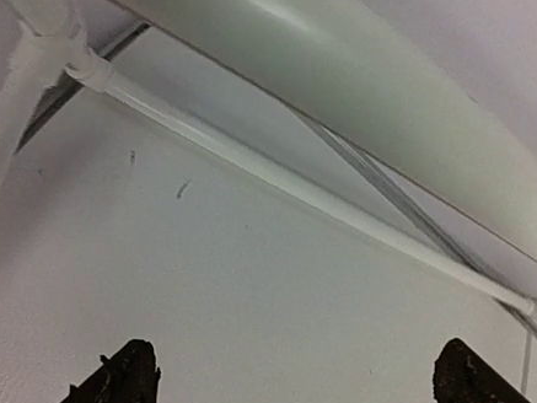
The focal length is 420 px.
fingertip distance (the white pipe near (36, 64)) (cm): 20.0
